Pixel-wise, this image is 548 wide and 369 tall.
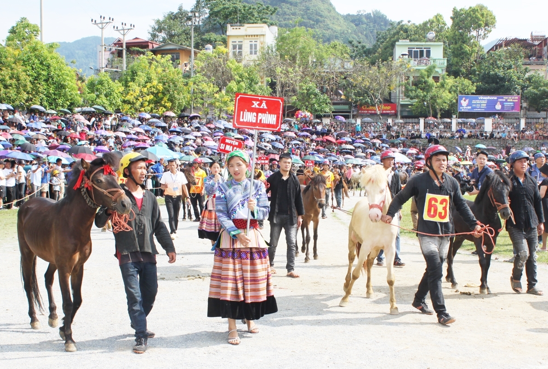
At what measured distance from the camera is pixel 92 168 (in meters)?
5.74

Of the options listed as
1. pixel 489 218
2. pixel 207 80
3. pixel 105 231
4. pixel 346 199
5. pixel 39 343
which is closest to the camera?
pixel 39 343

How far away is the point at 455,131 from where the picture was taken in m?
50.6

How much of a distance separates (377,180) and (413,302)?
5.42ft

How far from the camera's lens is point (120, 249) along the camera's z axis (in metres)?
5.84

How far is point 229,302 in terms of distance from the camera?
6.13m

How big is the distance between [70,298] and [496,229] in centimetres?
633

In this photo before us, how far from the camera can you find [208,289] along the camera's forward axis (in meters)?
8.75

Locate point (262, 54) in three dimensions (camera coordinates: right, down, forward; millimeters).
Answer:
(-1166, -13362, 60814)

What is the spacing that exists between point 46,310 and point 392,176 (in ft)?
22.0

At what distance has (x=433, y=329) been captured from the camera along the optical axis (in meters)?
6.65

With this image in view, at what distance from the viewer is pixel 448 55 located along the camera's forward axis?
68.0m

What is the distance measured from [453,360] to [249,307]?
6.82 feet

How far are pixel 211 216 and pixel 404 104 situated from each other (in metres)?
54.4

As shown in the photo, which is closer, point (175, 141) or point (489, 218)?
point (489, 218)

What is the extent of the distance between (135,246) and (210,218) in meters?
3.15

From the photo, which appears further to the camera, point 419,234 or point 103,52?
point 103,52

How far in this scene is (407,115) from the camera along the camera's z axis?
60447 millimetres

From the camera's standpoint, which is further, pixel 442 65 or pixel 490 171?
pixel 442 65

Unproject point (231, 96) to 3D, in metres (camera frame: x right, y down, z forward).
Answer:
(-3.63, -7.49, 50.22)

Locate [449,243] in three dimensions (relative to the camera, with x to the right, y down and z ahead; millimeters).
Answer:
(2689, 908, 9028)

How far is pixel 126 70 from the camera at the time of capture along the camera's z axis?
4934cm

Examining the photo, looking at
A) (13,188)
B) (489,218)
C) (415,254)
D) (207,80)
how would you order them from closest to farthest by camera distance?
(489,218)
(415,254)
(13,188)
(207,80)
